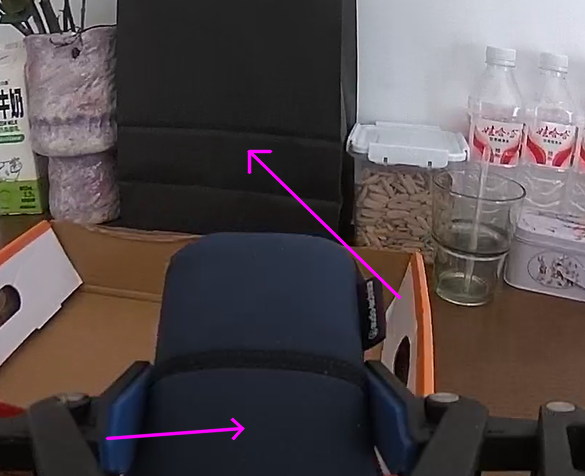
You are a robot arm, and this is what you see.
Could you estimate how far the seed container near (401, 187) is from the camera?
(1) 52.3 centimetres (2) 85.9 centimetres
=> (1) 52.3 centimetres
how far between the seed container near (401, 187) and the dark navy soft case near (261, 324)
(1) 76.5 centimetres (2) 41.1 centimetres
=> (2) 41.1 centimetres
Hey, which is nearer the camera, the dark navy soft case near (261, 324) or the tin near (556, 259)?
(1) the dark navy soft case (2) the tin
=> (1) the dark navy soft case
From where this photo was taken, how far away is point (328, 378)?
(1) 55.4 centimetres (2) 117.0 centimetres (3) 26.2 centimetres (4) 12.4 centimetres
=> (4) 12.4 centimetres
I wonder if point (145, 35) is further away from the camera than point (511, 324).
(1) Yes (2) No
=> (1) Yes
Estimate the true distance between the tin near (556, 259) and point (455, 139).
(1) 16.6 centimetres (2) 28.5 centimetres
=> (1) 16.6 centimetres
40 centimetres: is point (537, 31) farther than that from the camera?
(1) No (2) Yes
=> (2) Yes
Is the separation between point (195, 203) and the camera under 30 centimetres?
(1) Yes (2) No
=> (2) No
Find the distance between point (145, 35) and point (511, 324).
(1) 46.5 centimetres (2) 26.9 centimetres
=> (1) 46.5 centimetres
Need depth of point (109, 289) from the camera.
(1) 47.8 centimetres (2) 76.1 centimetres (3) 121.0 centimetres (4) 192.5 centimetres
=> (1) 47.8 centimetres
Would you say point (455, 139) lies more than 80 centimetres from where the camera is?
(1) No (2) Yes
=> (1) No
